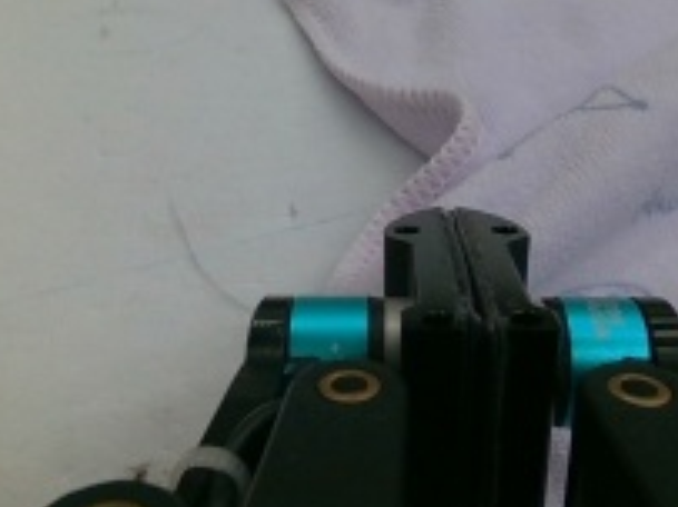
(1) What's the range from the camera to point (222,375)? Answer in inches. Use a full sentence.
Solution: The depth of point (222,375) is 5 inches.
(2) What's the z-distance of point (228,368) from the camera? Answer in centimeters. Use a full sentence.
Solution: Point (228,368) has a depth from the camera of 13 centimeters.
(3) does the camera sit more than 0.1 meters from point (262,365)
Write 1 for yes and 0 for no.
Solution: 0
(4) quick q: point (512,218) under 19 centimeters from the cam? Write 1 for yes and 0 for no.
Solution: 1
